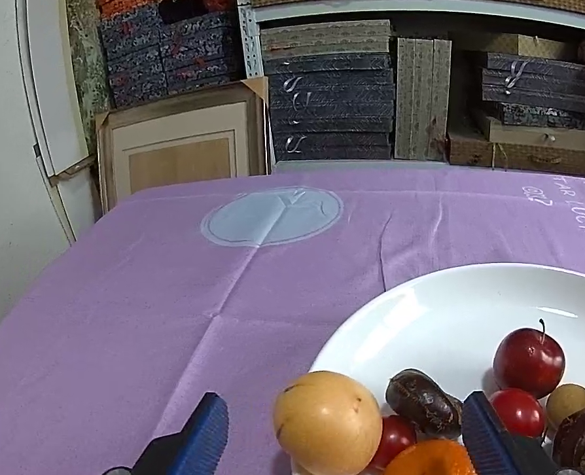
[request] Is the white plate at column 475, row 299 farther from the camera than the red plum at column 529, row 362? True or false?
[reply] True.
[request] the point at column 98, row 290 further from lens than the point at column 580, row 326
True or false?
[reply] True.
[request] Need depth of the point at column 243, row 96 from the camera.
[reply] 117.3 cm.
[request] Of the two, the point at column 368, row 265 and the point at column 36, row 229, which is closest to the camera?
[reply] The point at column 368, row 265.
